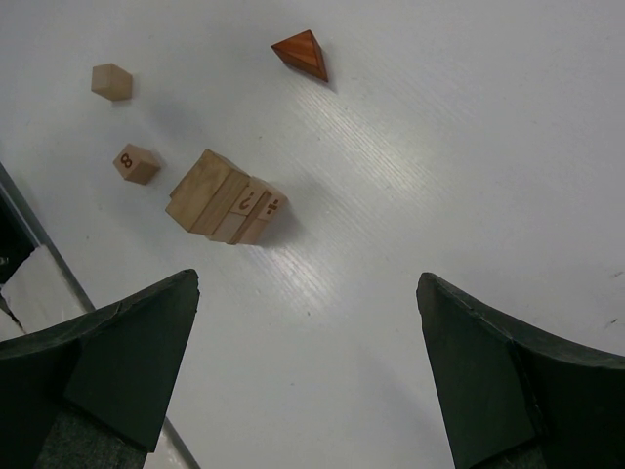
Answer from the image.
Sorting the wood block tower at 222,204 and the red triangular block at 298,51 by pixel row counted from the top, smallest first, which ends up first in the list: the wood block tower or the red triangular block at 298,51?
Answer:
the red triangular block
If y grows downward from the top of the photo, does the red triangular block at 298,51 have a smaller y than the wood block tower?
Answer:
yes
